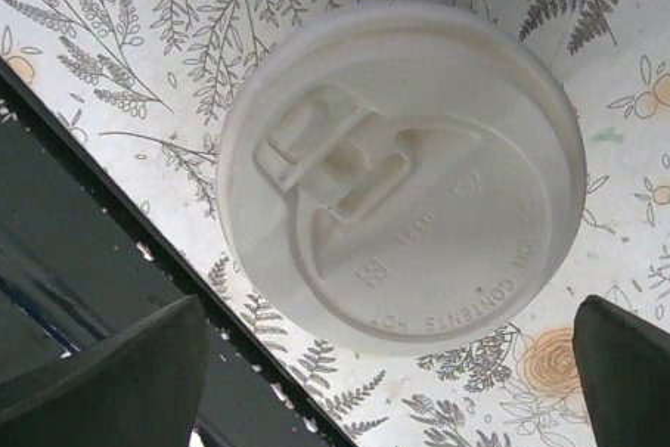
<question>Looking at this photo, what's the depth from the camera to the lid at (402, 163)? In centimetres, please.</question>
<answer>About 14 centimetres</answer>
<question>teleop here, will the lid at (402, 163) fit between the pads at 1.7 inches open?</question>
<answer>No</answer>
